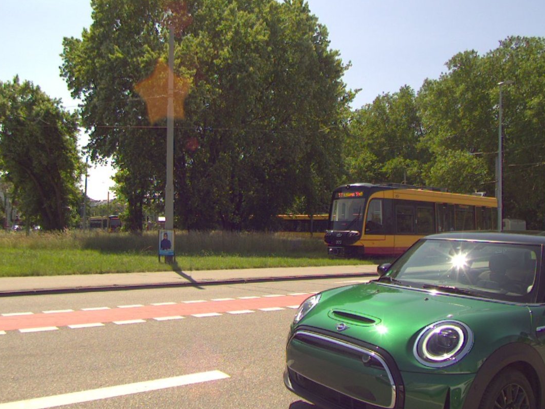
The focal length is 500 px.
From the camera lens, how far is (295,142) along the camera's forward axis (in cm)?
3376

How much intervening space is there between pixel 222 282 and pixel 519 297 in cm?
1035

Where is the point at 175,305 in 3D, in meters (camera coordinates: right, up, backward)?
(-1.77, -1.76, -8.89)

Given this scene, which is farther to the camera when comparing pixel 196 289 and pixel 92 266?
pixel 92 266

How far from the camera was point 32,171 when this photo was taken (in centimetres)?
3853

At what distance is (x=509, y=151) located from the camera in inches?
2198

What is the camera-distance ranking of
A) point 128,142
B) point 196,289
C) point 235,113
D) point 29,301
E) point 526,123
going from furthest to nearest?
point 526,123
point 235,113
point 128,142
point 196,289
point 29,301

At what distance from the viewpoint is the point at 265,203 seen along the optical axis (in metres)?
42.1

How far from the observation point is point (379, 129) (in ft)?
274

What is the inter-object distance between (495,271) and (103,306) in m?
6.45

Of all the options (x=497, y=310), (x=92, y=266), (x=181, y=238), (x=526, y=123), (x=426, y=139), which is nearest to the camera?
(x=497, y=310)

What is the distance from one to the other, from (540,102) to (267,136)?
32.3m

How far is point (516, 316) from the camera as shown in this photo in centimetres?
354

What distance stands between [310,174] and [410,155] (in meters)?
39.6

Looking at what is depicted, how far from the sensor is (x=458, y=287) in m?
4.11

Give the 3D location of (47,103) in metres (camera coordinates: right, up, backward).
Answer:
(-16.37, 7.15, -34.94)

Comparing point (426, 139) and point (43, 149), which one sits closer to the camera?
point (43, 149)

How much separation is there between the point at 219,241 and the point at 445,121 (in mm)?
46122

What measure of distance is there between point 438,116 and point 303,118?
113ft

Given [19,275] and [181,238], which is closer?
[19,275]

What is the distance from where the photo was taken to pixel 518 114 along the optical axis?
55050 mm

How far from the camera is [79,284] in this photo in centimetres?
1181

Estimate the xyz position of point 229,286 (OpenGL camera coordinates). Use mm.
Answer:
(-1103, -1961, -12418)
